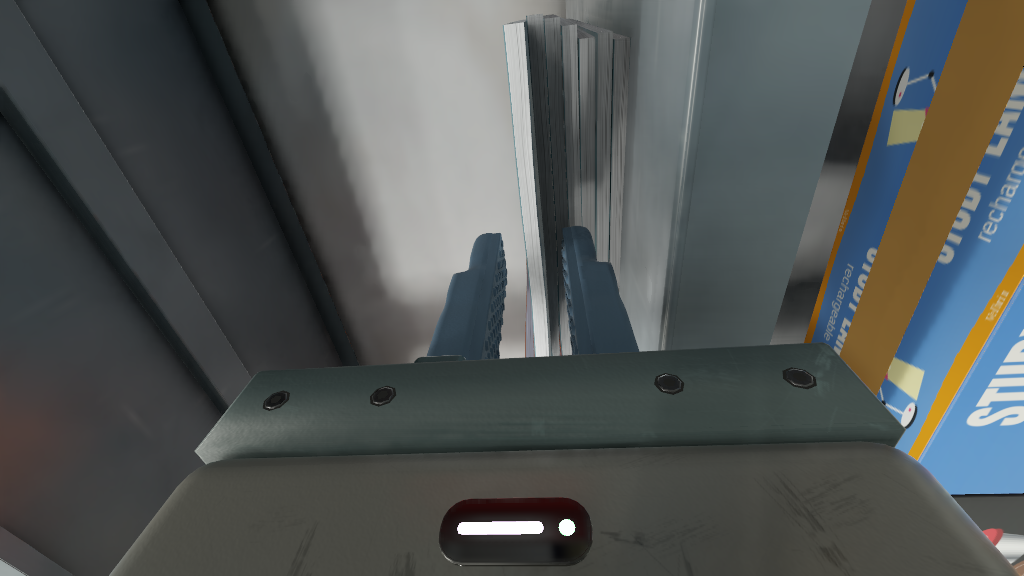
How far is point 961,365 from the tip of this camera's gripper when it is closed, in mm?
216

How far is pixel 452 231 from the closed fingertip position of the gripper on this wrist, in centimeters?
38.9

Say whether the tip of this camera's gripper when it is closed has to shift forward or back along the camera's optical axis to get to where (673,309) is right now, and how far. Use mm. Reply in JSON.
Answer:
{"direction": "back", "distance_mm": 47}

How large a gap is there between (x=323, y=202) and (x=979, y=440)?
0.608m

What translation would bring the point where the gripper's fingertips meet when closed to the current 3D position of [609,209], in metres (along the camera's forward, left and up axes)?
(0.004, -0.031, 0.018)

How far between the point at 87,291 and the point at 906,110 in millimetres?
543

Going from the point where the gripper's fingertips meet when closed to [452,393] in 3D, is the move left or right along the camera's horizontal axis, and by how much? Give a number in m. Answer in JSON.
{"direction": "left", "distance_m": 0.019}

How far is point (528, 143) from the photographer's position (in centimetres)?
12.0

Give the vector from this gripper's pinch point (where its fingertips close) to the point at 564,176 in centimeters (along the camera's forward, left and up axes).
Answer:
(0.1, -1.3, 3.1)

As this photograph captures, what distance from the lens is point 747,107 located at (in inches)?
3.44

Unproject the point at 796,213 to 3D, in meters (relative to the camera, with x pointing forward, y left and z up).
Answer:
(0.099, -0.069, 0.018)

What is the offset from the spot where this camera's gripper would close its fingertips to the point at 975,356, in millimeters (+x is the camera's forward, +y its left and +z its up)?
(26, -206, -46)

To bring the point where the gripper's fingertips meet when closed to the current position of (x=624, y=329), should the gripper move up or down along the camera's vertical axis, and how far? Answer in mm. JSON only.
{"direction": "down", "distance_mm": 25}

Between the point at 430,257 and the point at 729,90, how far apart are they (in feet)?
1.642

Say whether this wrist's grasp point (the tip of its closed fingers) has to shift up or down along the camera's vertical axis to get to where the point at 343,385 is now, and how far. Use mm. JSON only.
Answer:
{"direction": "down", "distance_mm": 33}

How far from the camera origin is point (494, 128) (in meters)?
0.465

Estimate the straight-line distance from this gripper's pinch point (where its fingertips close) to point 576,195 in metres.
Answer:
0.030

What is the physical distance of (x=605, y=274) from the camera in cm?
12.3

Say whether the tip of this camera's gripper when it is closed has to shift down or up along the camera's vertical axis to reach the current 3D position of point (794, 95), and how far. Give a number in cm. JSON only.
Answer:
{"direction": "up", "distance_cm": 2.6}

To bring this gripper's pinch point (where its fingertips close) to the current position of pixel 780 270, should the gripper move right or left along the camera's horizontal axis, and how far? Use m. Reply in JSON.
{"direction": "right", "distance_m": 0.063}
